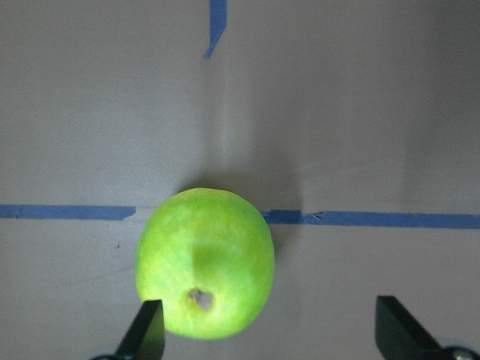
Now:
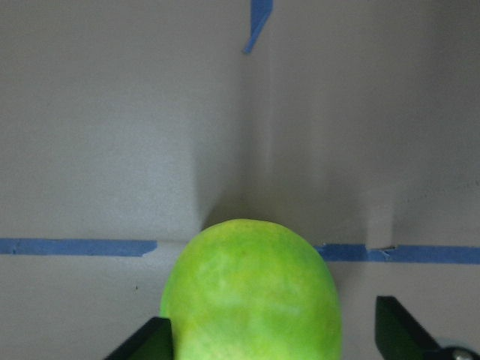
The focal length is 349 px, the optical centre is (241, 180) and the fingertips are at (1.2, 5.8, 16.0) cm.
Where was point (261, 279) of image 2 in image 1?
[209, 225]
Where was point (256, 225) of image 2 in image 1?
[212, 191]
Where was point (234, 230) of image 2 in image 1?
[193, 193]
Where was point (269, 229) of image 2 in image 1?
[221, 194]
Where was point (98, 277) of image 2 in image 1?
[87, 237]
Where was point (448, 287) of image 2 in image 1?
[365, 245]
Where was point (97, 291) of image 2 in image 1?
[86, 249]
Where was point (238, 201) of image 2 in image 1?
[201, 175]
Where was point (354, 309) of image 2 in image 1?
[294, 263]
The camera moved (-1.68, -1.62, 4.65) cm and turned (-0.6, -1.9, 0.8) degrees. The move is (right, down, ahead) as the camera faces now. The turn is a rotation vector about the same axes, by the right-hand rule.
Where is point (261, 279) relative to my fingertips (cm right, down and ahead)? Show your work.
Match in image 1: (209, 225)
Lens distortion: small
With the camera's turn undone = (209, 225) rotated by (0.6, 1.9, -0.8) degrees = (221, 222)
Parallax in y = 222 - 279 = -57 px
Pixels from centre = 222 - 180 = 42 px
Depth = (focal length * move down - pixels from centre * move ahead) / parallax = (349 * (-1.62) - 42 * 4.65) / (-57) = (-565.38 - 195.3) / (-57) = -760.68 / (-57) = 13.3 cm
Right of the camera = (x - centre x) * depth / focal length = (261 - 241) * 13.3 / 349 = 0.8 cm
Down from the camera = (y - centre y) * depth / focal length = (279 - 180) * 13.3 / 349 = 3.8 cm
Offset = (right, down, depth) - fingertips = (0.8, 3.8, 13.3) - (1.2, 5.8, 16.0) = (-0.4, -2.0, -2.7) cm
Between the fingers? no
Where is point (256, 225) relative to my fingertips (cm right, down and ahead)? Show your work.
Match in image 1: (212, 191)
Lens distortion: small
With the camera's turn undone = (212, 191) rotated by (0.6, 1.9, -0.8) degrees = (224, 188)
Parallax in y = 188 - 225 = -37 px
Pixels from centre = 188 - 180 = 8 px
Depth = (focal length * move down - pixels from centre * move ahead) / parallax = (349 * (-1.62) - 8 * 4.65) / (-37) = (-565.38 - 37.2) / (-37) = -602.58 / (-37) = 16.3 cm
Right of the camera = (x - centre x) * depth / focal length = (256 - 241) * 16.3 / 349 = 0.7 cm
Down from the camera = (y - centre y) * depth / focal length = (225 - 180) * 16.3 / 349 = 2.1 cm
Offset = (right, down, depth) - fingertips = (0.7, 2.1, 16.3) - (1.2, 5.8, 16.0) = (-0.5, -3.7, 0.3) cm
Between the fingers? no
